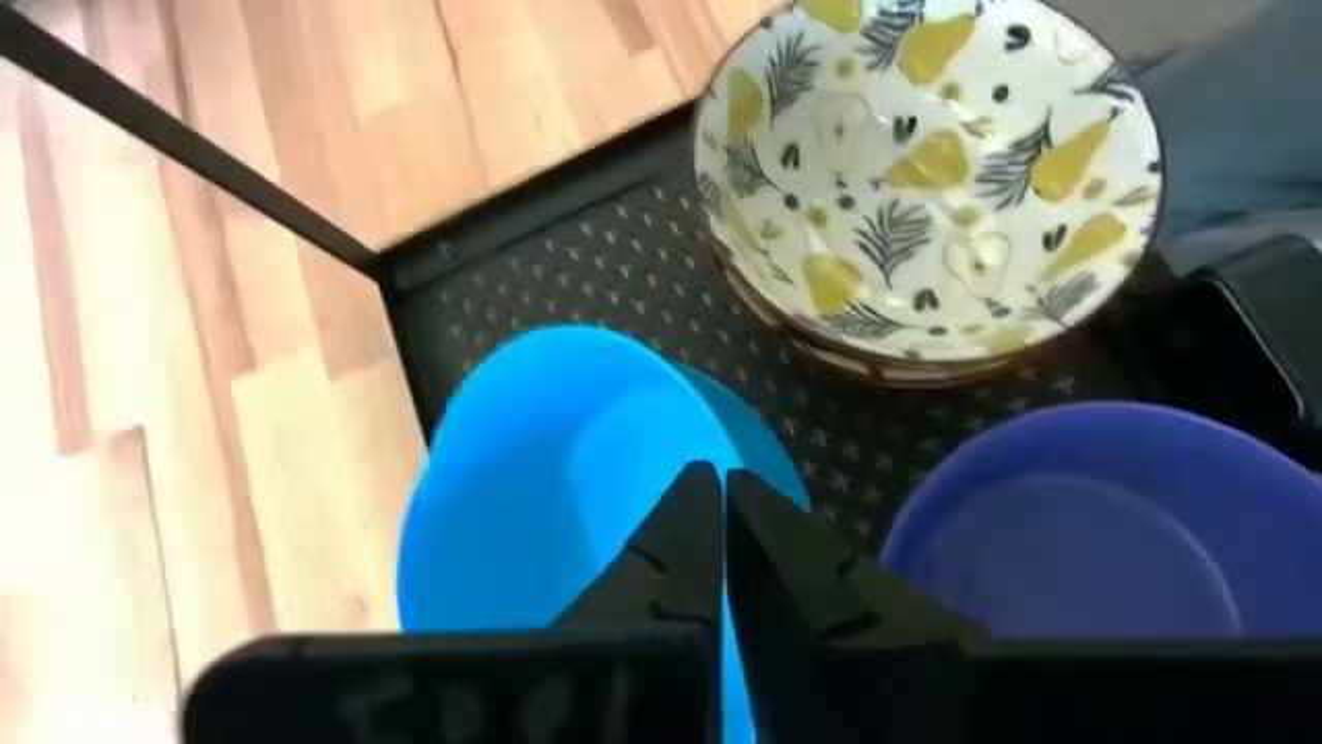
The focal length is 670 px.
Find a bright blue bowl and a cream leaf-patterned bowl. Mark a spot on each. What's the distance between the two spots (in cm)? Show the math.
Bright blue bowl: at (575, 426), depth ≈ 21.5 cm
Cream leaf-patterned bowl: at (930, 172), depth ≈ 21.7 cm
Gap in the image plane ≈ 14.2 cm
Depth gap = 21.7 - 21.5 = 0.2 cm
Total distance = √(gap in the image plane² + depth gap²) = √(14.2² + 0.2²) = 14.2 cm
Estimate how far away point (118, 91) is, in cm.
15.9
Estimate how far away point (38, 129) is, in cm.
33.2
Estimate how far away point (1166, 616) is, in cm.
19.0
